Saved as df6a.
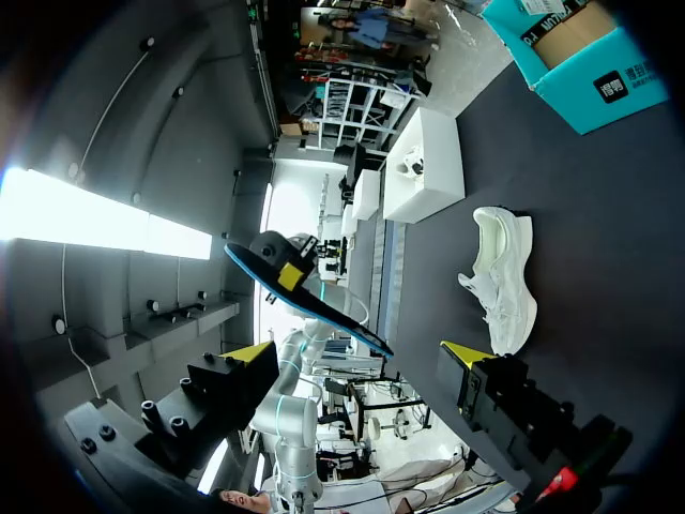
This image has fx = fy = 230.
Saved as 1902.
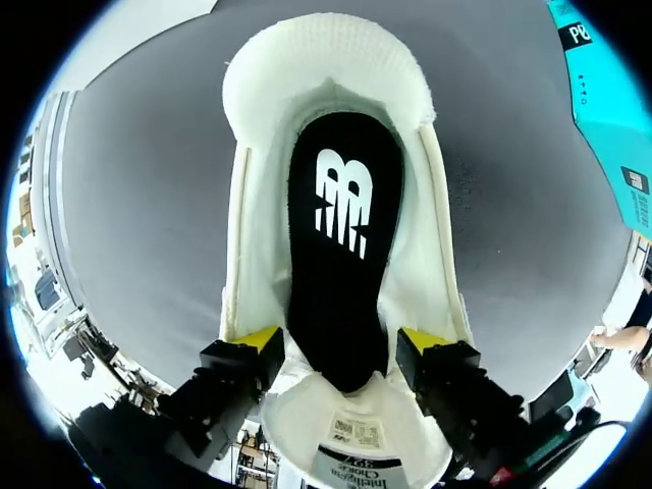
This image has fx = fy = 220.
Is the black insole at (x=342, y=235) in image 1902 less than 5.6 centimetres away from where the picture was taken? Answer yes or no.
No
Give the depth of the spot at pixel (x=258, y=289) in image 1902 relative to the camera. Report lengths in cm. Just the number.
9
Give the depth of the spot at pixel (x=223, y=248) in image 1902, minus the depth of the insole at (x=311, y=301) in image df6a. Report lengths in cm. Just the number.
-12
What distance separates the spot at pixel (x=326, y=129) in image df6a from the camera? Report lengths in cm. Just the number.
421
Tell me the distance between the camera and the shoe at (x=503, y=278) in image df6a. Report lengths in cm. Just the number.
33
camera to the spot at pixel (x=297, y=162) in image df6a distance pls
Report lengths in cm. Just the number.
474
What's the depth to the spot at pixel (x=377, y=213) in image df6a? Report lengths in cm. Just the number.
166
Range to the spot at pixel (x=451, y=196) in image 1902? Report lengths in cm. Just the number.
14
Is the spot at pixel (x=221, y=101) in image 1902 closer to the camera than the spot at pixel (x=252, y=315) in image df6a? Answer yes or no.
Yes
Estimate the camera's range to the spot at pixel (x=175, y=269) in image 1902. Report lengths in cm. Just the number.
18
